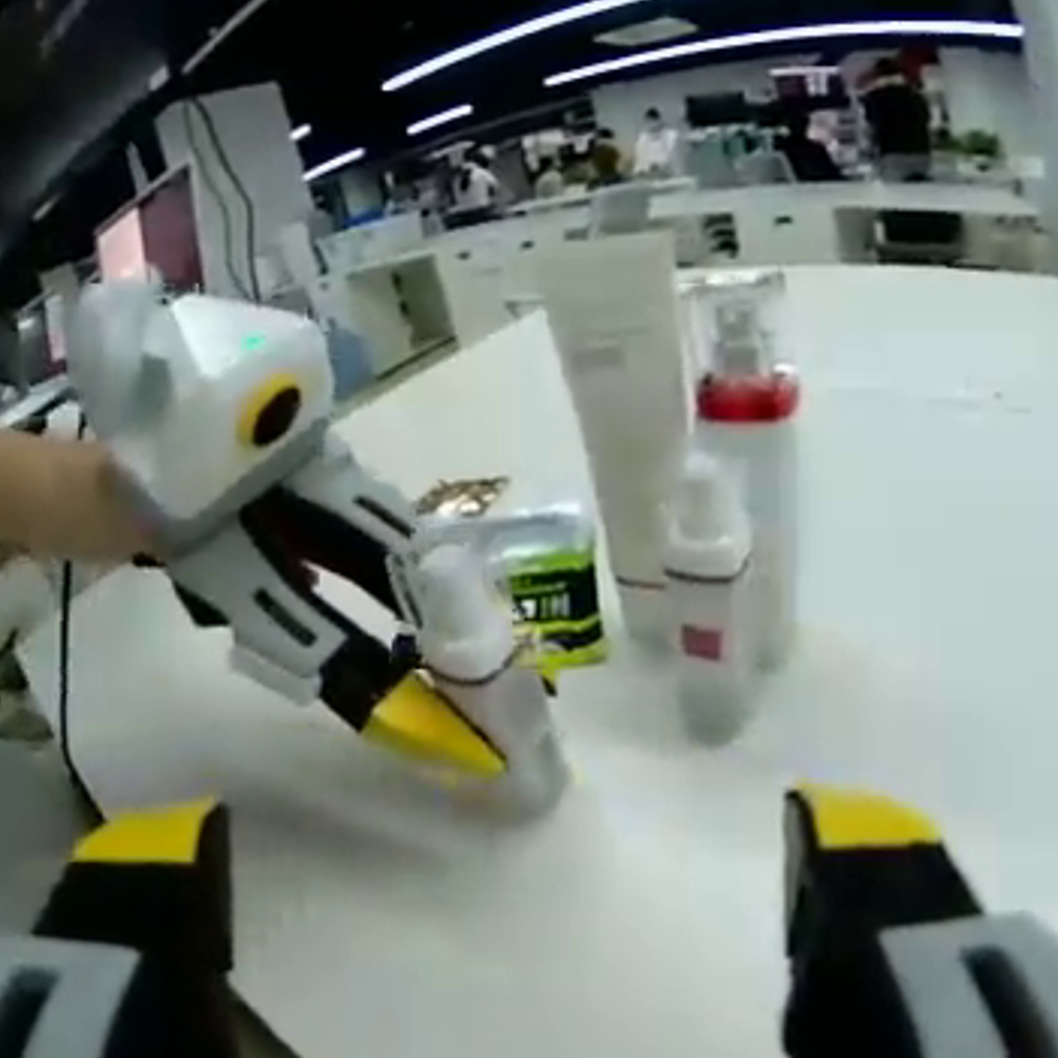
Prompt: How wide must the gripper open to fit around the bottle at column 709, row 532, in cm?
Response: 2.7 centimeters

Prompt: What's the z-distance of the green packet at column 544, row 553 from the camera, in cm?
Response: 38.8 centimeters

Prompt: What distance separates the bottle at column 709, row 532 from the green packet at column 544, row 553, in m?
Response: 0.194 meters

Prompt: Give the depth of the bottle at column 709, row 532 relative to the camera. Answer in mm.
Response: 199 millimeters

